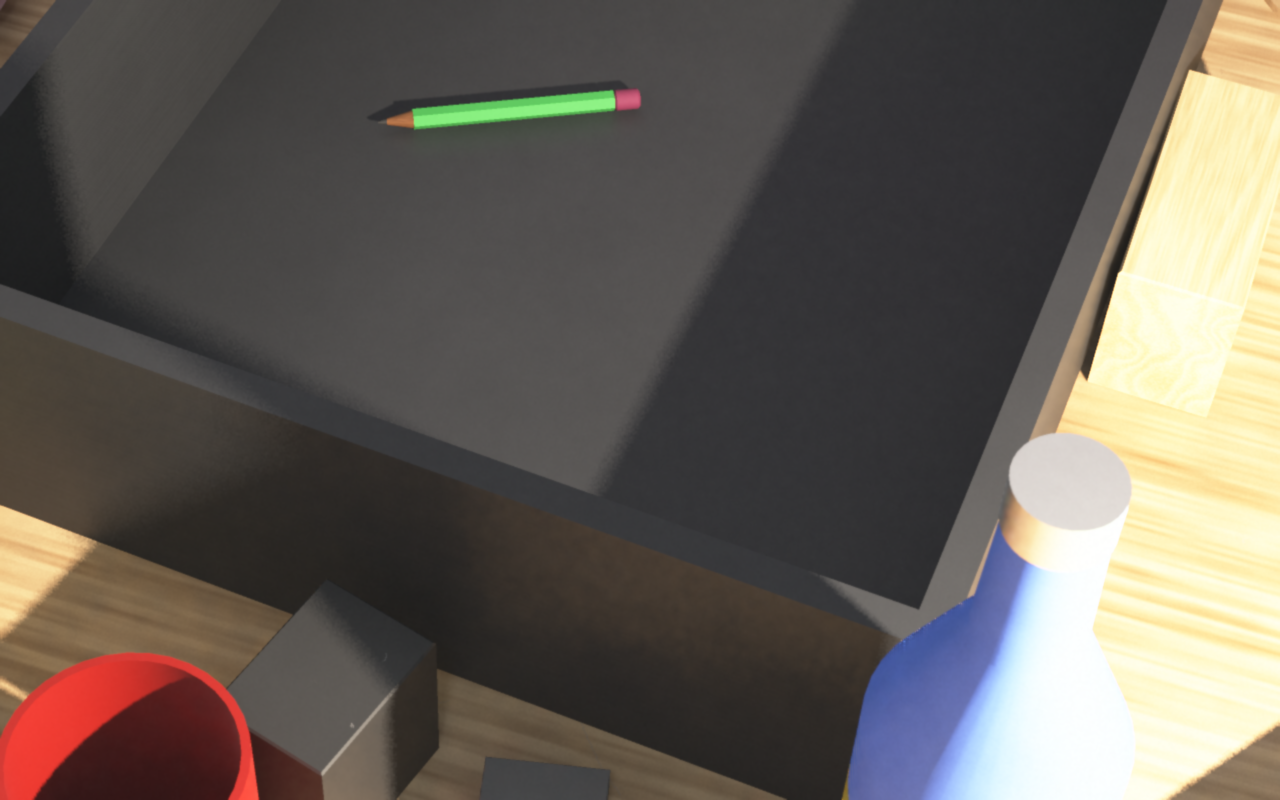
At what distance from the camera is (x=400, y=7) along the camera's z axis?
1.153m

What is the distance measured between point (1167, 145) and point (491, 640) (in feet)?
1.124

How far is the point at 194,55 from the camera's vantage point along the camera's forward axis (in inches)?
42.64

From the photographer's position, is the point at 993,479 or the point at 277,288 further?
the point at 277,288

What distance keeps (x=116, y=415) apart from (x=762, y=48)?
14.92 inches

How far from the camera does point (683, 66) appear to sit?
1.138m

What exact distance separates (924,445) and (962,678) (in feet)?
1.112

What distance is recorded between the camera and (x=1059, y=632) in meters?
0.654

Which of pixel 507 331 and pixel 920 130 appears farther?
pixel 920 130

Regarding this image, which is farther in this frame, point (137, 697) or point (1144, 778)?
point (1144, 778)

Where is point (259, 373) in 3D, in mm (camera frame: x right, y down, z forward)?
(-150, -10, 1020)

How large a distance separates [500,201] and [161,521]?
0.223m

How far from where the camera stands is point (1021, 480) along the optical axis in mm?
628

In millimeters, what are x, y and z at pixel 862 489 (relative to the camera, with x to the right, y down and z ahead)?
(86, 35, 997)

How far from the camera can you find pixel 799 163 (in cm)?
110.4

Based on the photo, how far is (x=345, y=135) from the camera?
1102 mm

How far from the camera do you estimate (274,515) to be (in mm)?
907
